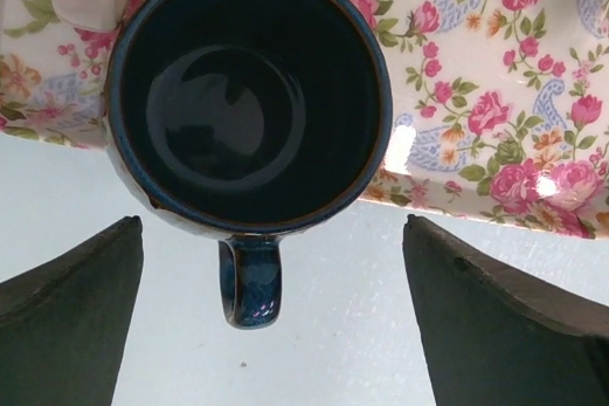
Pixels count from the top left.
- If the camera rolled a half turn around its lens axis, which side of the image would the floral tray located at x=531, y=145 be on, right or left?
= left
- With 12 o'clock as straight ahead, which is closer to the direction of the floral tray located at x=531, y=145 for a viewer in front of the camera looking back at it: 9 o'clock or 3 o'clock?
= 9 o'clock
